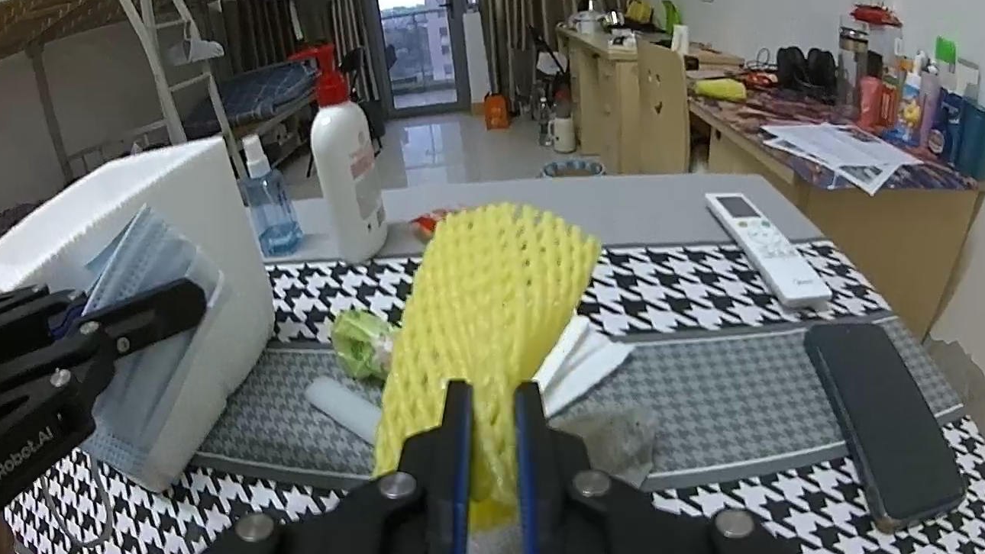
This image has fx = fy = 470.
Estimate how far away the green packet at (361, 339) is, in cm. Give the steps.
Real size ~ 4.7 cm
Endpoints: (355, 379), (367, 309)
Size in the image = sqrt((367 - 355)**2 + (379 - 309)**2) = 71 px
Depth = focal length * real size / size in the image = 470 * 4.7 / 71 = 31.1 cm
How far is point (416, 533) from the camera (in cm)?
6.8
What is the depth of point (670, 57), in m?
0.924
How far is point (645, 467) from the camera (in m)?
0.224
